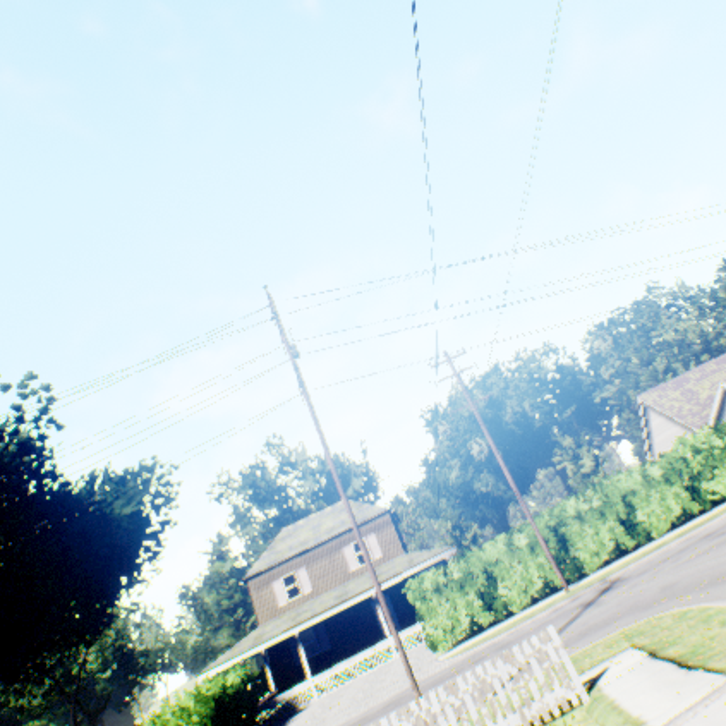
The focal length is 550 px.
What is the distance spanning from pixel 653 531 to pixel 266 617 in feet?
81.6

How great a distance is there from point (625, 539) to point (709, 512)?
162 inches

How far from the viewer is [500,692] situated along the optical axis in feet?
34.9

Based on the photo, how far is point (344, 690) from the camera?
104 feet

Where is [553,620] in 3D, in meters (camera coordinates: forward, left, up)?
(19.88, -6.80, -8.85)

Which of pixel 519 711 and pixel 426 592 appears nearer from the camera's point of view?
pixel 519 711

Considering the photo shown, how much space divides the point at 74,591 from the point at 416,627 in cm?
3976

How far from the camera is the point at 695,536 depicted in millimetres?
21445

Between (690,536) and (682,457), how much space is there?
627cm

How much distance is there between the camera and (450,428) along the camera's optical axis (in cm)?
7897

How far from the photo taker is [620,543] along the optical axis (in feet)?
88.4

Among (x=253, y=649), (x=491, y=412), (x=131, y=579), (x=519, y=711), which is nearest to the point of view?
(x=519, y=711)

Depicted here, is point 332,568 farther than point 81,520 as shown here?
No

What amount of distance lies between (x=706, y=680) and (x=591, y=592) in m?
14.2

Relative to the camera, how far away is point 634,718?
27.6 ft

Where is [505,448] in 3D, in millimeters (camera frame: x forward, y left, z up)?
(78660, -20772, -11801)

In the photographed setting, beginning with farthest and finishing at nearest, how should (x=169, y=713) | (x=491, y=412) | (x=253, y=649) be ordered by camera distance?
(x=491, y=412) → (x=253, y=649) → (x=169, y=713)

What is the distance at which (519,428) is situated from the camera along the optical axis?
3105 inches

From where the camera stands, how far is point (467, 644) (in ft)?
78.7

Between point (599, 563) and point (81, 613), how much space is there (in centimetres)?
4794

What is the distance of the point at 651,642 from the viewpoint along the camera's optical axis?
11.3 m

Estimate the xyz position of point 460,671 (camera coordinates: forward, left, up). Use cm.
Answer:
(1949, -343, -1014)

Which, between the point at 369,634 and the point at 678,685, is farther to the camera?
the point at 369,634
